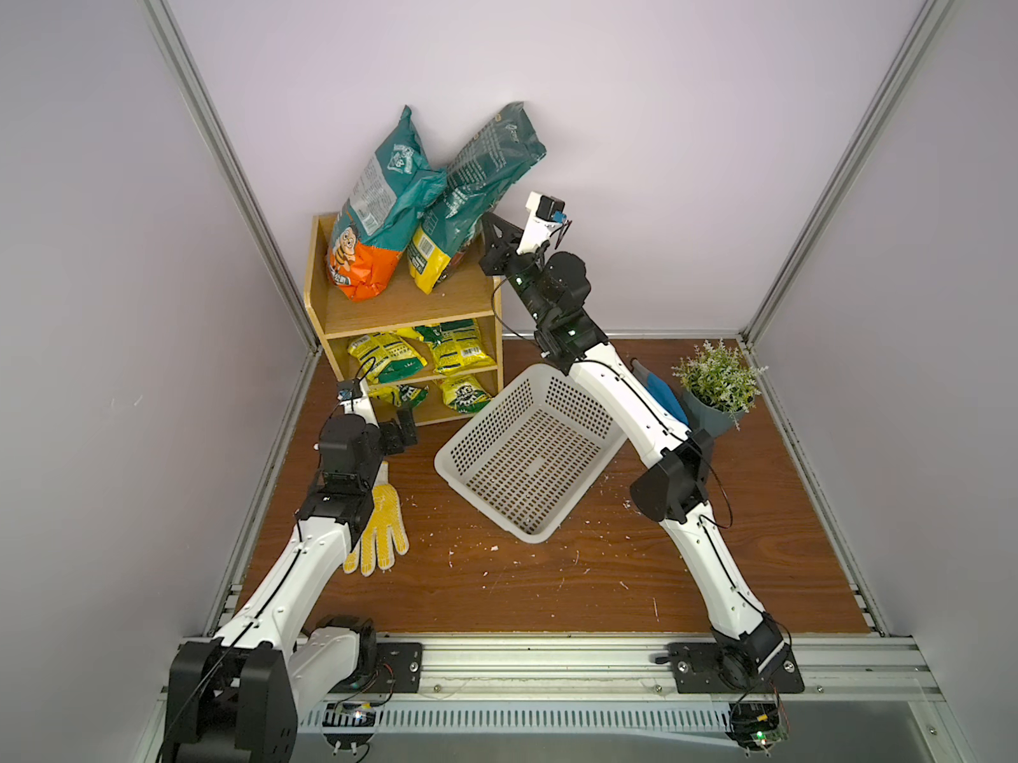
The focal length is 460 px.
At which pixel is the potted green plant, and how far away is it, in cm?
(719, 386), 91.4 cm
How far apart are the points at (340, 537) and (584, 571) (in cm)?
47.7
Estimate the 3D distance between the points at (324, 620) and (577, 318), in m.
0.581
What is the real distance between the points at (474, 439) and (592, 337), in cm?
38.3
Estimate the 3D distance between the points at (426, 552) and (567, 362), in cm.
47.6
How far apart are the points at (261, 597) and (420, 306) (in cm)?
51.9
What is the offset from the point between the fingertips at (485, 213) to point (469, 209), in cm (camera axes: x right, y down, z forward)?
-2.8, -1.1, 0.9
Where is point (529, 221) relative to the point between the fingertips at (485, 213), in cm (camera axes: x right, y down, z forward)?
6.7, 3.5, -6.7
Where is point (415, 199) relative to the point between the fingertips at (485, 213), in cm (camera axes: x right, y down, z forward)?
-11.0, -1.4, -2.5
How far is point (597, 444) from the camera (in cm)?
101.9
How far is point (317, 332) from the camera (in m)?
0.792
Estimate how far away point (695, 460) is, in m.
0.640
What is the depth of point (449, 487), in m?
0.848
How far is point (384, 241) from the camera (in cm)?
77.6
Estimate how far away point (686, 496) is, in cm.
65.0
